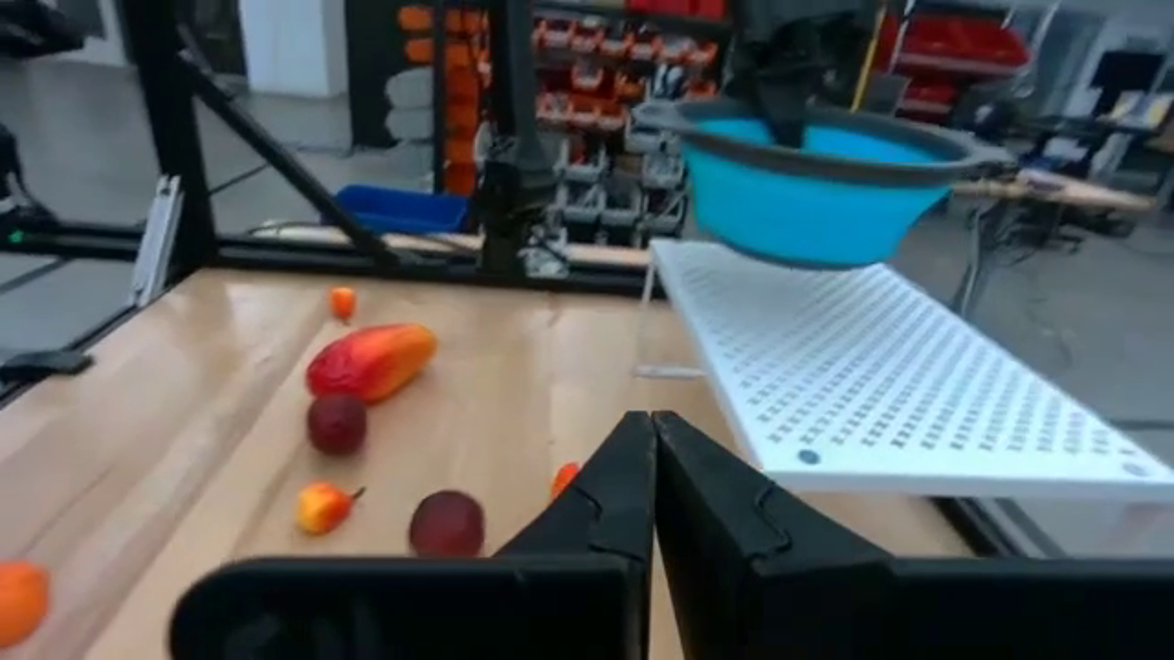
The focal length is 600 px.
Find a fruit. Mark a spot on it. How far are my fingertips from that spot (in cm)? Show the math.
Where the fingertips would meet: pixel (647, 435), depth ~ 10.9 cm
Fruit: pixel (369, 363), depth ~ 48.5 cm
Forward = object depth - fingertip depth = 48.5 - 10.9 = 37.6 cm
Right of the fingertips ~ -19.0 cm
Down from the fingertips ~ 0.6 cm
Straight-line distance = sqrt(forward**2 + right**2 + down**2) = sqrt(37.6**2 + (-19.0)**2 + 0.6**2) = 42.1 cm
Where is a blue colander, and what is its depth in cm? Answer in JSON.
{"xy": [813, 208], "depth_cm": 34.8}
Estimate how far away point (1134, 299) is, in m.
3.690
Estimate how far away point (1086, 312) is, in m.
3.421
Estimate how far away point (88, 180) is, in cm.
312.4
